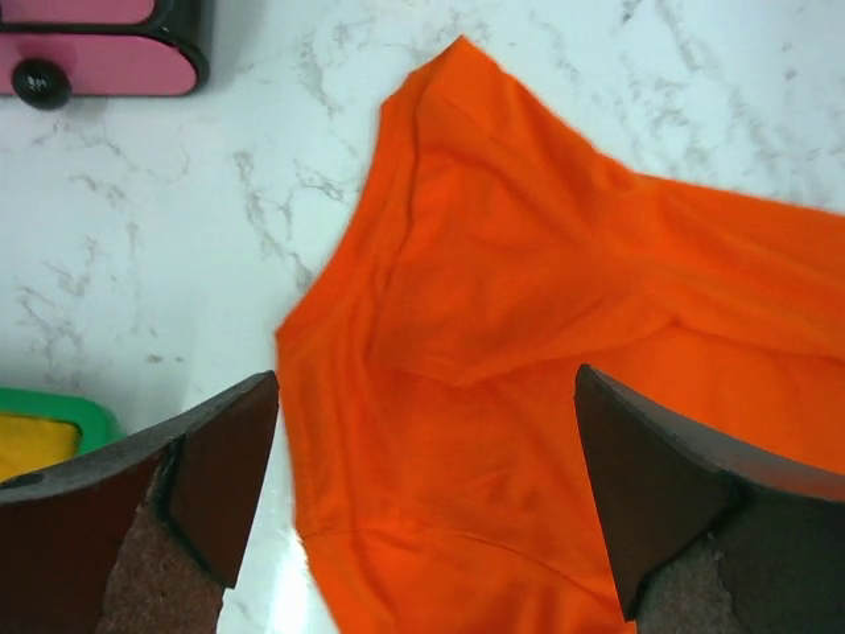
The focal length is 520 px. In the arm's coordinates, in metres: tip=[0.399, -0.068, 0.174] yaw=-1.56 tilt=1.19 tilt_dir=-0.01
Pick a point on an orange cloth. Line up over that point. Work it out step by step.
Orange cloth: pixel (506, 258)
Where the gripper would land: (419, 434)
Offset right in the picture ≈ 0.055 m
Offset up in the picture ≈ 0.108 m
Picture right, in the arm's axes = (cos(yaw), sin(yaw)) = (cos(-1.56), sin(-1.56)) = (0.011, -1.000)
Picture up, in the arm's axes = (-sin(yaw), cos(yaw)) = (1.000, 0.011)
Move = offset right × picture right + offset up × picture up = 0.055 × (0.011, -1.000) + 0.108 × (1.000, 0.011) = (0.109, -0.054) m
New position = tip + move = (0.399, -0.068) + (0.109, -0.054) = (0.508, -0.122) m
Length of the move = √(0.109² + (-0.054)²) = 0.122 m
Already lined up (within 0.02 m)? 0.122 ≥ 0.02, so no
